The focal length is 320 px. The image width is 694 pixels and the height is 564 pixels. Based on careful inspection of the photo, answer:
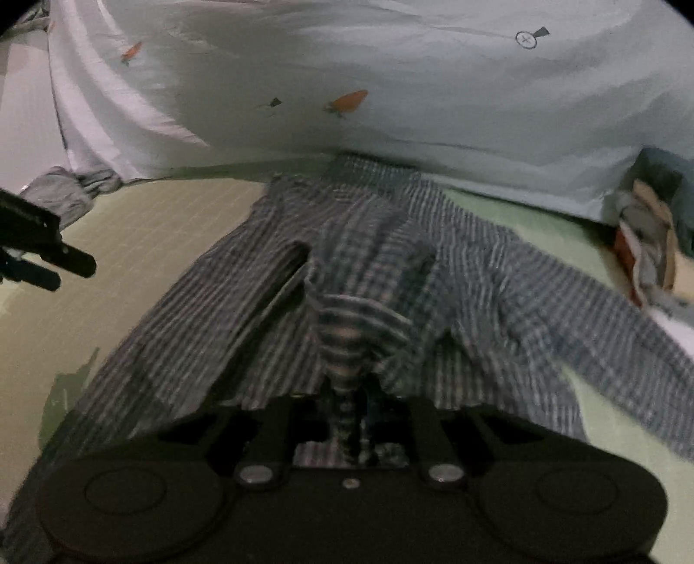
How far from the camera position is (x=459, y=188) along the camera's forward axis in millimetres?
515

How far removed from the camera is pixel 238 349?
238 mm

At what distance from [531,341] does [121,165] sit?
2.646ft

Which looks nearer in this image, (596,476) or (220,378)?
(596,476)

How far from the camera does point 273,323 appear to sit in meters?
0.266

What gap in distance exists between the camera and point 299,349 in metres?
0.246

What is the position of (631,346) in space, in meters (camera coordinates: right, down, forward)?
(0.313, 0.044, 0.267)

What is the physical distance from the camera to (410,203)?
0.435 meters

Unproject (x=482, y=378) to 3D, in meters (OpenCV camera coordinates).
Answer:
(0.098, 0.055, 0.233)

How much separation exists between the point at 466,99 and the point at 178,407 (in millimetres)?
479

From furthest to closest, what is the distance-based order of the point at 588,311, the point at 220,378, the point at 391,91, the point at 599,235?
the point at 599,235, the point at 391,91, the point at 588,311, the point at 220,378

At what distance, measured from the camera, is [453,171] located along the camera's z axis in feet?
1.585

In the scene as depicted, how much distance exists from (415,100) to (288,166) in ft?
0.859

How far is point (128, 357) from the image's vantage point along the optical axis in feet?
0.731

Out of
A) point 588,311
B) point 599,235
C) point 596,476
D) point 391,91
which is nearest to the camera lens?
point 596,476

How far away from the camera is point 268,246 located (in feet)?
1.159

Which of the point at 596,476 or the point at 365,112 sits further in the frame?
the point at 365,112

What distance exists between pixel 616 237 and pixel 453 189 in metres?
0.305

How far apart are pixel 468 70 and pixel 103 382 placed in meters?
0.526

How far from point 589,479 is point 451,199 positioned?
50.9 centimetres

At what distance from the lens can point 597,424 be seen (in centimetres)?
21.1

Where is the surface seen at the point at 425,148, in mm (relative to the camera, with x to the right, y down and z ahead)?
(108, -247, 454)
